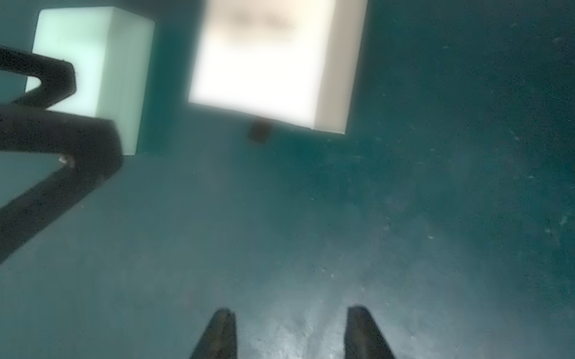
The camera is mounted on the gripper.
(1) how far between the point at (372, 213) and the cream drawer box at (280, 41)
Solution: 9.1 cm
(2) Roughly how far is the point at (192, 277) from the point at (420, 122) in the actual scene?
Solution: 16.4 cm
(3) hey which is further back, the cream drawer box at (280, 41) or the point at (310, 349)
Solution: the point at (310, 349)
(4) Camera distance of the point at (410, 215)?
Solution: 20.1 cm
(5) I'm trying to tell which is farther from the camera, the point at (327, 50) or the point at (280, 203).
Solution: the point at (280, 203)
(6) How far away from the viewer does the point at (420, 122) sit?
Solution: 19.8 cm
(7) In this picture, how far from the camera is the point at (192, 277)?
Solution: 26.7 cm
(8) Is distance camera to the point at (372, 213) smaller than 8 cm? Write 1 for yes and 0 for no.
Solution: 0
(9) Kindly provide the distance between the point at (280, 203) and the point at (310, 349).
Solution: 7.0 cm
